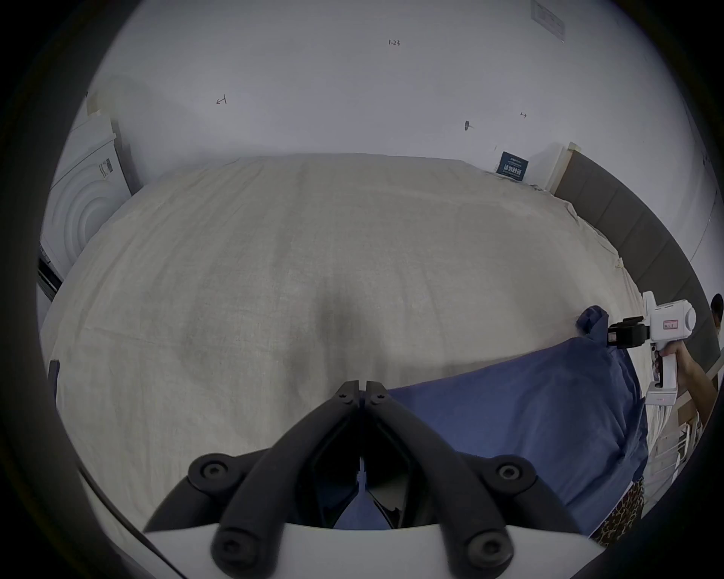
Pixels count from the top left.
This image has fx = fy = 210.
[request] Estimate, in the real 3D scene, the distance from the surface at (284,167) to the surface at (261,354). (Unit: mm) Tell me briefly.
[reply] Straight line: 556 millimetres.
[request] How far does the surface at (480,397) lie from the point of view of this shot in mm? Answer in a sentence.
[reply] The depth is 173 millimetres.
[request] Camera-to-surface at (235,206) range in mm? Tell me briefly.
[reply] About 377 millimetres.
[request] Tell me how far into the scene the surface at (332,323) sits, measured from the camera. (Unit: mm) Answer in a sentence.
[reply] The depth is 230 millimetres.
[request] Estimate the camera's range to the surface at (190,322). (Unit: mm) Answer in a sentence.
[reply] It's 207 millimetres away.
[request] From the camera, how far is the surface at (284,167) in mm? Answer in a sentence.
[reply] The surface at (284,167) sits about 534 millimetres away.
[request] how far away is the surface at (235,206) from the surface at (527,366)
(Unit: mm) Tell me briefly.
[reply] About 566 millimetres, straight-line.
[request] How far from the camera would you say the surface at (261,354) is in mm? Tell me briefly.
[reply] About 198 millimetres from the camera.
